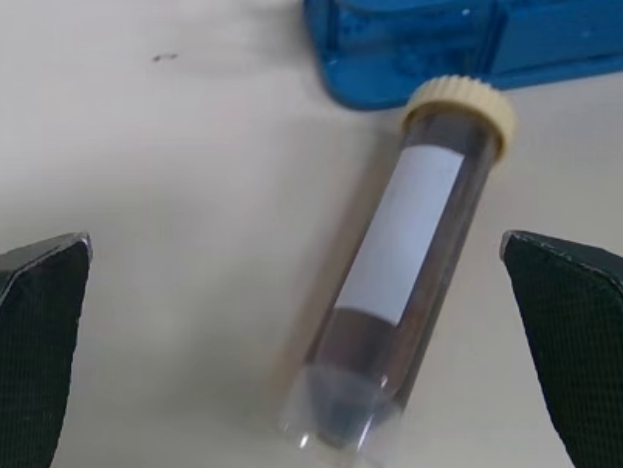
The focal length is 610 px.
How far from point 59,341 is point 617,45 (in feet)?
0.734

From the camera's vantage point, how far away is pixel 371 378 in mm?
141

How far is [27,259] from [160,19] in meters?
0.192

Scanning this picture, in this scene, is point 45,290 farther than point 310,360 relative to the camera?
No

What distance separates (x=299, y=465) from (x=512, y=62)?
16.0 cm

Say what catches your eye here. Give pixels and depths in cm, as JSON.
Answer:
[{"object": "maroon tube", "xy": [403, 275], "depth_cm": 15.3}]

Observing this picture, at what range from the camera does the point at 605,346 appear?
3.13 inches

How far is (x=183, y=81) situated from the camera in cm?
22.6

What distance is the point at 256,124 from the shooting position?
215mm

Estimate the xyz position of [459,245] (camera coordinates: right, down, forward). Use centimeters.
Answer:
(3.8, 0.3, 16.5)

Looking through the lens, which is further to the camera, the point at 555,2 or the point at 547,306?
the point at 555,2

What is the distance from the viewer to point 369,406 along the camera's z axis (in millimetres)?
139

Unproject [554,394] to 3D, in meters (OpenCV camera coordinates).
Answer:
(0.034, 0.023, 0.093)

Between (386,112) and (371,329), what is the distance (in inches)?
3.95

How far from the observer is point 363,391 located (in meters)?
0.140

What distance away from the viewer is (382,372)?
0.141 meters

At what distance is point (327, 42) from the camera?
0.753 feet
